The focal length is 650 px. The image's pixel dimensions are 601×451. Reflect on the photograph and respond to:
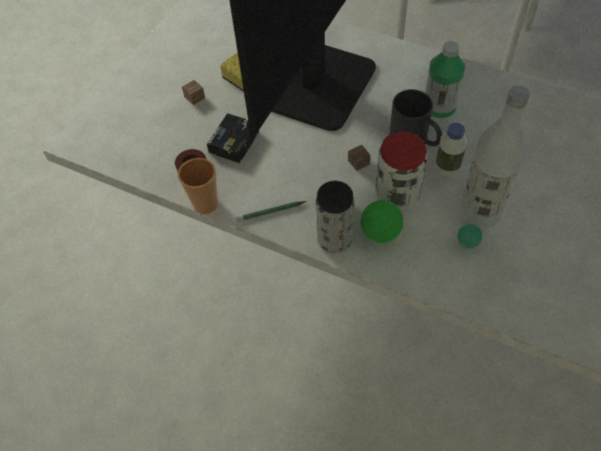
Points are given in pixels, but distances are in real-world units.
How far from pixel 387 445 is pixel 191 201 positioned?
850 millimetres

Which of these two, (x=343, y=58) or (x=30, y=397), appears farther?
(x=30, y=397)

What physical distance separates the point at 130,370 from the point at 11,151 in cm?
91.8

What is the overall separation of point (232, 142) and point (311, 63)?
0.224m

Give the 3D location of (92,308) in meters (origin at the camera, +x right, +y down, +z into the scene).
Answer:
(-0.586, 0.234, 1.876)

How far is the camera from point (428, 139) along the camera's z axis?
1.282m

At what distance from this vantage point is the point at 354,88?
1.352 metres

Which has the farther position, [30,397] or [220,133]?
[30,397]

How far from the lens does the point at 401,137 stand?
1116 millimetres

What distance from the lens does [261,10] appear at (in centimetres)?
97.5

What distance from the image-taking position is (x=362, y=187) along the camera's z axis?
1.224 meters

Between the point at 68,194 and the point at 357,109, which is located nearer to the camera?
the point at 357,109

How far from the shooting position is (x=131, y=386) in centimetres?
174.4

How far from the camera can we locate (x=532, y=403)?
166.8 cm

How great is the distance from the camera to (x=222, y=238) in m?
1.989

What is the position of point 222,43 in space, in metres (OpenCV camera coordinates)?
(-0.173, -0.402, 1.456)

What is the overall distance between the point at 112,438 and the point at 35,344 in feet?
1.184
